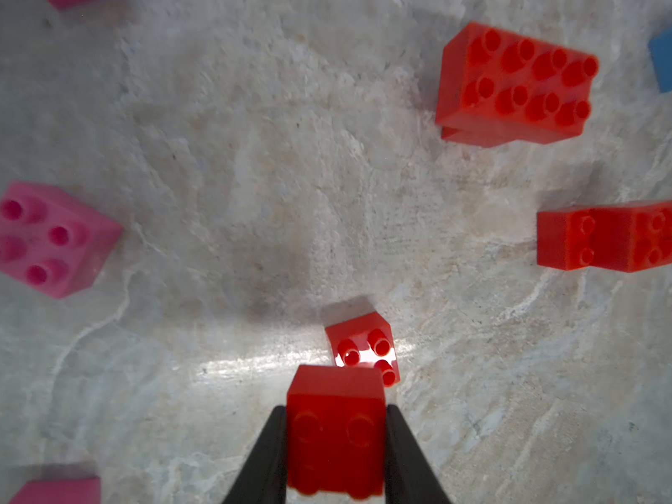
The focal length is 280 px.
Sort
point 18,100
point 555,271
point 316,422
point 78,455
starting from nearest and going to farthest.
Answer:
1. point 316,422
2. point 18,100
3. point 78,455
4. point 555,271

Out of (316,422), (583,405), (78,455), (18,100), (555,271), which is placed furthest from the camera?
(583,405)

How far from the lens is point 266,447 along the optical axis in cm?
7.3

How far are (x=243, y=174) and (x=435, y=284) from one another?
0.392 ft

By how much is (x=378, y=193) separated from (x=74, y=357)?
16.6 cm

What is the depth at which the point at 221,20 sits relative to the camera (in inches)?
5.02

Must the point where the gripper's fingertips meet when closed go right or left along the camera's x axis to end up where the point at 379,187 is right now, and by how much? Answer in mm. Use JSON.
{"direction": "right", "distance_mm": 23}

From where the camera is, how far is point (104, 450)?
0.457 feet

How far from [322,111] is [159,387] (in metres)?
0.15

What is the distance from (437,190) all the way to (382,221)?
0.119ft

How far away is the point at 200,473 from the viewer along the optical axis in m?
0.15

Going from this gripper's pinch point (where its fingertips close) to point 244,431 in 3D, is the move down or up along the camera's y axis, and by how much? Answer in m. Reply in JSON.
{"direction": "down", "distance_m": 0.041}

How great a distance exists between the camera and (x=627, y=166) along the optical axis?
7.27 inches

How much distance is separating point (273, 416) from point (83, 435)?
12.2 cm

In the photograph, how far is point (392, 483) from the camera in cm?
7.9

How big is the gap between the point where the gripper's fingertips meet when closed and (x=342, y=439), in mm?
12

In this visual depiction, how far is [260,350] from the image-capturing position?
149mm

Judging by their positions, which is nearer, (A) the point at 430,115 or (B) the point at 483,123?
(B) the point at 483,123

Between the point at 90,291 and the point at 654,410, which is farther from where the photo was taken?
the point at 654,410

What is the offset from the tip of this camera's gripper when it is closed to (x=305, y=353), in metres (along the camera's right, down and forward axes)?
(-0.017, 0.001, 0.060)

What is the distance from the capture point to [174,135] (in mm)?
129

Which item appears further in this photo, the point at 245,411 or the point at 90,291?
the point at 245,411

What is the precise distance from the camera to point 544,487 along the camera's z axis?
0.21 m

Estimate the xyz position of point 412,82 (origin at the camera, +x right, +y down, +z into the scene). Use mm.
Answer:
(40, -83, 149)

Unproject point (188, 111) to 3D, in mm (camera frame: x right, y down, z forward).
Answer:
(-67, -60, 129)

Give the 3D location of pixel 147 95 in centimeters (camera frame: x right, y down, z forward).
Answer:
(-8.3, -6.5, 12.5)
